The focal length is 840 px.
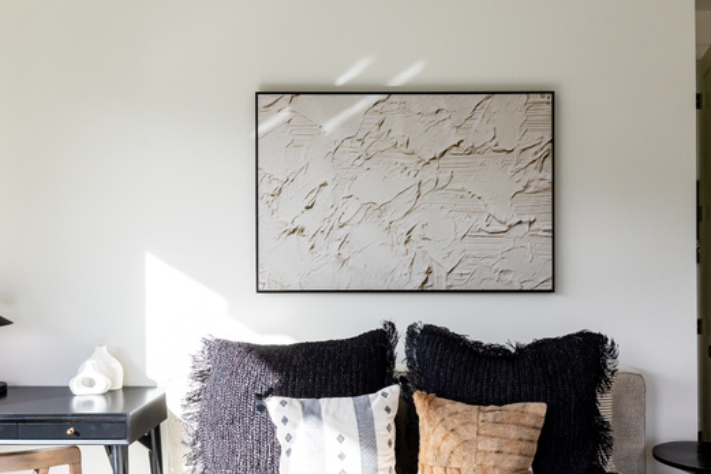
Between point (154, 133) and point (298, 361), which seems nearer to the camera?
point (298, 361)

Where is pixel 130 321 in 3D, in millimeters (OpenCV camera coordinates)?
(-876, 330, 3380)

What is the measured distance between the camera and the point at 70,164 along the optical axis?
11.1ft

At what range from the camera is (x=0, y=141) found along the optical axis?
3.42 m

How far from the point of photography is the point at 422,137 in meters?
3.22

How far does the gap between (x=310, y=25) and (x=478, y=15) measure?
25.9 inches

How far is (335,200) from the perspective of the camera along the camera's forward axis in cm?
326

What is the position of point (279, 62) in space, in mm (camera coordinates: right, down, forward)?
(-295, -684, 3309)

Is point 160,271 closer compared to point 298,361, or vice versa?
point 298,361

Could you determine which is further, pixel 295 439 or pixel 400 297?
pixel 400 297

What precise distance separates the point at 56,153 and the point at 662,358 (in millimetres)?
2504

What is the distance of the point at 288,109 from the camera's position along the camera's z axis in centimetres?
326

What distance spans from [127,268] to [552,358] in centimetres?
168

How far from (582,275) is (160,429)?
1.72 meters

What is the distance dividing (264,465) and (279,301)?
763mm

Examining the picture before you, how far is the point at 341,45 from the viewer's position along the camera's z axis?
3.29 metres

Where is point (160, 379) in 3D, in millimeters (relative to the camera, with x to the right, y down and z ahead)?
(-757, 553, 3368)

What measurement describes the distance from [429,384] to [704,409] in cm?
164

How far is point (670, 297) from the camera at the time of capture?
3.19 meters

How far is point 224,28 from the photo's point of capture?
10.9ft

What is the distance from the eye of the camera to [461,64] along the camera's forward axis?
3246 mm
